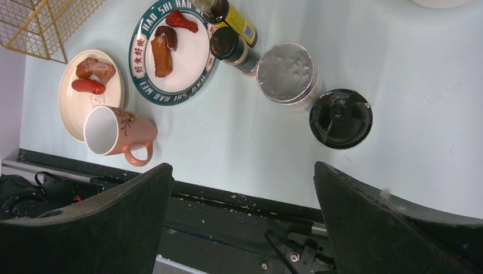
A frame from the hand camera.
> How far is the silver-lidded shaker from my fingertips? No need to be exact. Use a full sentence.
Distance from the claw tips to the silver-lidded shaker is estimated at 5 inches.
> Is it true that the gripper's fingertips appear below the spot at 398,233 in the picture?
No.
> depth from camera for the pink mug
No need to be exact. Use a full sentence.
From the viewpoint of this photo, the pink mug is 15 inches away.
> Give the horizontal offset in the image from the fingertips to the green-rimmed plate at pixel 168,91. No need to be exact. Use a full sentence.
The lateral shift required before the jaws line up with the green-rimmed plate is 6 inches left.
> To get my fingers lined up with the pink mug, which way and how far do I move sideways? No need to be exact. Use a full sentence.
Taken left-right from the claw, the pink mug is located 8 inches left.
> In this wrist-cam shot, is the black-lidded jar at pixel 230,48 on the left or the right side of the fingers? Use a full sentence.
Measured against the claw, the black-lidded jar at pixel 230,48 lies left.
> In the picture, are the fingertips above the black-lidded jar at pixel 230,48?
No.
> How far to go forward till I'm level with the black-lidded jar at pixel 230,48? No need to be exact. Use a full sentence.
The forward offset of the black-lidded jar at pixel 230,48 from the gripper's fingertips along the gripper's pointing direction is 8 inches.
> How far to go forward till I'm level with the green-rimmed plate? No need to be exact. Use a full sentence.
Projected onto the approach axis, the distance from the fingertips to the green-rimmed plate comes to 11 inches.
